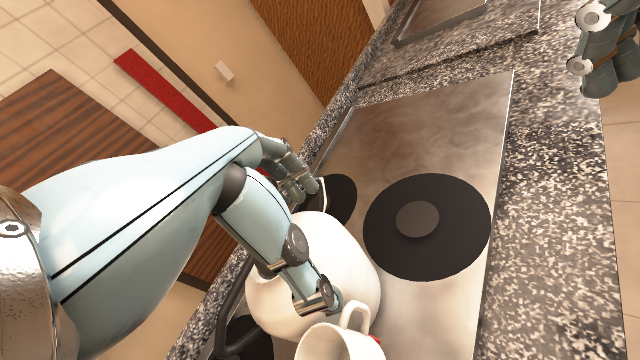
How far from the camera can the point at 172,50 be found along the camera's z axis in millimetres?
1527

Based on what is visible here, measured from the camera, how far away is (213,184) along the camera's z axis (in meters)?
0.088

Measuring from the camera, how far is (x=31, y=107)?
102.4 centimetres

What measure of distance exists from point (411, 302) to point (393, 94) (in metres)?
0.774

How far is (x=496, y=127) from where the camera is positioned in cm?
53.0

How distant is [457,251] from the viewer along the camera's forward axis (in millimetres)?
416

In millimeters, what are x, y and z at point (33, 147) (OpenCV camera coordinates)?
(-1278, -145, 1029)

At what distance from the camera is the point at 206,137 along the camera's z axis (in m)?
0.106

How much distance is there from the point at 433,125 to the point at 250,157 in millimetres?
650

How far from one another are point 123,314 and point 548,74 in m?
0.854

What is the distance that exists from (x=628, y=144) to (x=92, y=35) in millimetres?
2764

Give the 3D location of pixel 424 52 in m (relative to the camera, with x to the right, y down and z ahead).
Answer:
(0.433, -0.529, 0.956)

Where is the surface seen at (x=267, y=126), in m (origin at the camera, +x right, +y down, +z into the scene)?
(-0.465, -0.474, 2.044)

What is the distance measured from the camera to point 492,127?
53.6cm

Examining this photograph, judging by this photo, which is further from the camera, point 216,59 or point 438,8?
point 216,59

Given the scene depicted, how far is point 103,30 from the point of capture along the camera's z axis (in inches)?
47.73

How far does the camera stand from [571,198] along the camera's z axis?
394 mm

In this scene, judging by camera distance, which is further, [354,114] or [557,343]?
[354,114]

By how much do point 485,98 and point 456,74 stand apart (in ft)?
0.745

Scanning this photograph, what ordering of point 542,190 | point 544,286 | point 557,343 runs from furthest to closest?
point 542,190
point 544,286
point 557,343

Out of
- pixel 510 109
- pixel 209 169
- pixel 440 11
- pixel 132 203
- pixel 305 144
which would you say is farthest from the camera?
pixel 440 11

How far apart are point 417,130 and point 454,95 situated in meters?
0.151

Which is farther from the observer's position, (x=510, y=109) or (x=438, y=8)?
(x=438, y=8)
